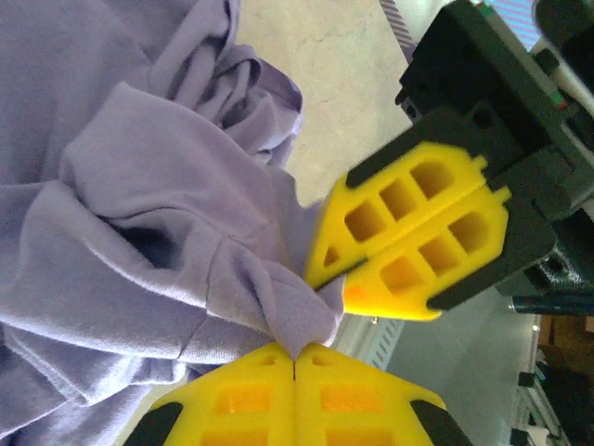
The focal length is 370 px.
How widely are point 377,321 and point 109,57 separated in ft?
1.142

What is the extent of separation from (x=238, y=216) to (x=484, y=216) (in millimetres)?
74

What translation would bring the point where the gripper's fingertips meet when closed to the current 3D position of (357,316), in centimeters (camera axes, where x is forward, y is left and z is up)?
(29.5, -7.0, -6.3)

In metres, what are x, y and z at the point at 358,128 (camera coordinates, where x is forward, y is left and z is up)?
(0.442, -0.081, 0.116)

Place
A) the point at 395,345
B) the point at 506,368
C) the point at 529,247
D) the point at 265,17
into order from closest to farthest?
the point at 529,247
the point at 265,17
the point at 395,345
the point at 506,368

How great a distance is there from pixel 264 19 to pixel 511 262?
0.345 metres

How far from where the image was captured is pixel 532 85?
10.2 centimetres

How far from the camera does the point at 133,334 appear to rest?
0.107 meters

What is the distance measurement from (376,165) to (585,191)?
56 mm

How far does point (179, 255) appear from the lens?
0.351 ft

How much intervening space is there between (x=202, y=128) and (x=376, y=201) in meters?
0.066

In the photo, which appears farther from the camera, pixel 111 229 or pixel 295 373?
pixel 111 229

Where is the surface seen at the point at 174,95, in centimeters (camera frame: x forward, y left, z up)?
(23.7, 7.6, 8.4)

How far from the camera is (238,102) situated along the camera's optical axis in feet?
0.895

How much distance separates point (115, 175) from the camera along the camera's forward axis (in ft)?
0.386

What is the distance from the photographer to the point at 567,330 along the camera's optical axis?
2.616m

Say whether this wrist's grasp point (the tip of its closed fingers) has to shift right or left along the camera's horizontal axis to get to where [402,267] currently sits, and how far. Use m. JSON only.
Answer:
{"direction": "right", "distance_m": 0.032}

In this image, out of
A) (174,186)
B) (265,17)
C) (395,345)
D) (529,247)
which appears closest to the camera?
(529,247)

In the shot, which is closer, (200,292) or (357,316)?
(200,292)

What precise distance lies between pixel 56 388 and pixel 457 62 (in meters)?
0.179

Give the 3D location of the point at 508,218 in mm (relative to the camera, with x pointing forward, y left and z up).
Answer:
(100, -60, 2)

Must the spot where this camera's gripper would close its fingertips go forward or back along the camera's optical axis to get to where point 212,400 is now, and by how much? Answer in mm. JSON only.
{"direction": "back", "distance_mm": 27}

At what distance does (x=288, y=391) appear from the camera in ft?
0.220

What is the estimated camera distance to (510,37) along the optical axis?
4.18 inches

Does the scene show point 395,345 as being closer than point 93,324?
No

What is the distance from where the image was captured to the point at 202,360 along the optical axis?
0.108m

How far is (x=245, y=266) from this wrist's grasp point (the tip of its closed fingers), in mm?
29
